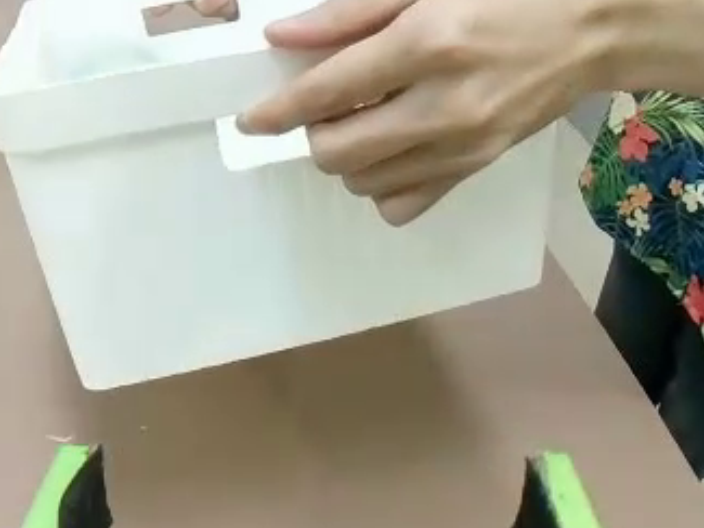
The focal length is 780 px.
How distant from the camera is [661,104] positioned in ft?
2.260

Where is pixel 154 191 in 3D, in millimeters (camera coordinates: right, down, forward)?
(-90, -33, 345)

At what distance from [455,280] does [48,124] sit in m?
0.237

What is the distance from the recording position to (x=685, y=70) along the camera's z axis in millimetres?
294

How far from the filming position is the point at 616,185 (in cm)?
77.2

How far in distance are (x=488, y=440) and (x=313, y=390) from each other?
5.34 inches

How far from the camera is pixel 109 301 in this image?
37.3 centimetres

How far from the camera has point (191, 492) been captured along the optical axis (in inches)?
19.72

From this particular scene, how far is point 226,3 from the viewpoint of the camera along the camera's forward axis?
535 mm

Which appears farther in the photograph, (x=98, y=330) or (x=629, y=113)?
(x=629, y=113)

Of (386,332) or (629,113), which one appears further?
(629,113)

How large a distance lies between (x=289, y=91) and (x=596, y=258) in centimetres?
185.3

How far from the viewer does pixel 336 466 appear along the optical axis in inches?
20.83

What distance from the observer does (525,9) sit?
27.2 cm

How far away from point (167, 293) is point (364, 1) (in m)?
0.177

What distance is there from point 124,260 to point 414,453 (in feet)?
0.906

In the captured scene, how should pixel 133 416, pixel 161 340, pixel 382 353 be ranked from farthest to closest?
pixel 382 353 → pixel 133 416 → pixel 161 340

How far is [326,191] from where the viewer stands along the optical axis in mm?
371

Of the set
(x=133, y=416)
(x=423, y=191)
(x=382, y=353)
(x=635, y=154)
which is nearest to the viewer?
(x=423, y=191)

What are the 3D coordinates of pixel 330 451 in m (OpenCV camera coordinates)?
(-0.014, 0.133, 0.537)

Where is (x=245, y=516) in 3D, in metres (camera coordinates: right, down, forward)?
(-0.068, 0.169, 0.495)

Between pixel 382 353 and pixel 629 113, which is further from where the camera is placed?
pixel 629 113

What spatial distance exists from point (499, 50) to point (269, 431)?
13.87 inches
